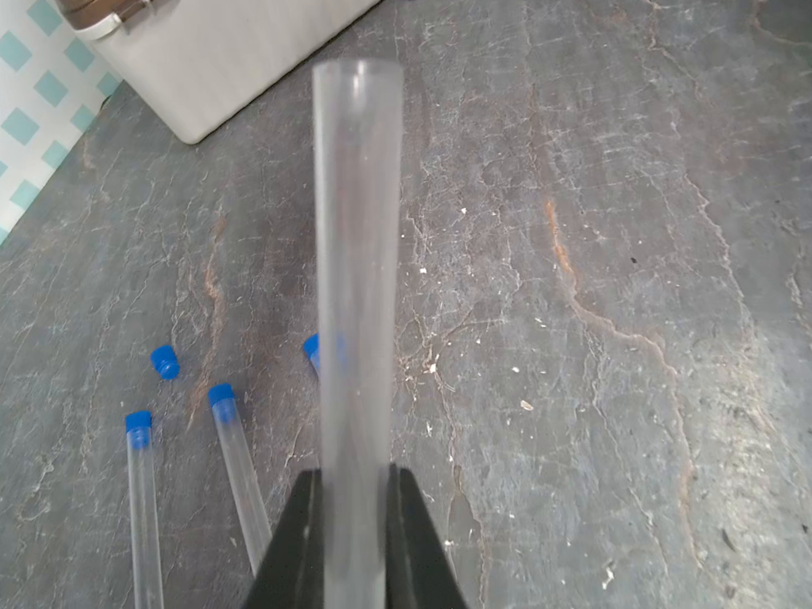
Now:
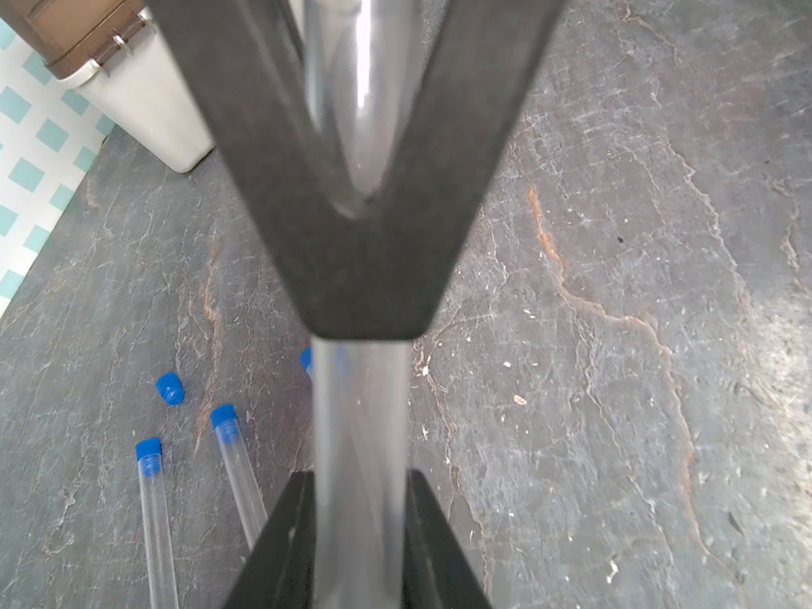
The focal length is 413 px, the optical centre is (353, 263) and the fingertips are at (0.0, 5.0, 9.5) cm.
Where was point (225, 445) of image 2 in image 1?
[221, 424]
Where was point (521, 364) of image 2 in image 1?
[529, 371]
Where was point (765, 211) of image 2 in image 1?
[773, 248]
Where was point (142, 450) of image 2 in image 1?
[131, 422]
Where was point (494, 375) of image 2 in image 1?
[501, 379]
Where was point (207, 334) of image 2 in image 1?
[207, 311]
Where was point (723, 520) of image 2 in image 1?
[717, 536]
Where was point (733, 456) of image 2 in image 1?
[729, 476]
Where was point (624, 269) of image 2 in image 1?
[636, 289]
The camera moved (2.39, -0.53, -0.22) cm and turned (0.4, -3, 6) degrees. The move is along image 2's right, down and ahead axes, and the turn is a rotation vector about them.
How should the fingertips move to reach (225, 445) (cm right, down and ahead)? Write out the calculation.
Same point in image 1: (221, 424)
Lens distortion: small
Without the rotation = (221, 424) rotated by (-0.4, 3, -6) degrees = (261, 437)
Shift in x = 261 − 225 = 36 px
Pixels from centre = 261 − 353 = -92 px
Depth = (focal length × move right − pixels from centre × move ahead) / shift = (413 × 2.39 − (-92) × (-0.22)) / 36 = (987.07 − 20.24) / 36 = 966.83 / 36 = 26.9 cm
Right of the camera ≈ -8.4 cm
Down from the camera ≈ 11.1 cm
From the fingertips = (right, down, depth) − fingertips = (-8.4, 11.1, 26.9) − (0.0, 5.0, 9.5) = (-8.4, 6.1, 17.4) cm
Between the fingers? no
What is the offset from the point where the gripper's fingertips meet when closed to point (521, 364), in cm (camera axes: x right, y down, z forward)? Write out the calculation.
Same point in image 1: (529, 371)
Lens distortion: small
Without the rotation = (529, 371) rotated by (-0.4, 3, -6) degrees = (566, 356)
Shift in x = 566 − 521 = 45 px
Pixels from centre = 566 − 353 = 213 px
Depth = (focal length × move right − pixels from centre × move ahead) / shift = (413 × 2.39 − 213 × (-0.22)) / 45 = (987.07 − (-46.86)) / 45 = 1033.93 / 45 = 23.0 cm
Right of the camera ≈ 9.3 cm
Down from the camera ≈ 5.3 cm
From the fingertips = (right, down, depth) − fingertips = (9.3, 5.3, 23.0) − (0.0, 5.0, 9.5) = (9.3, 0.3, 13.5) cm
Between the fingers? no
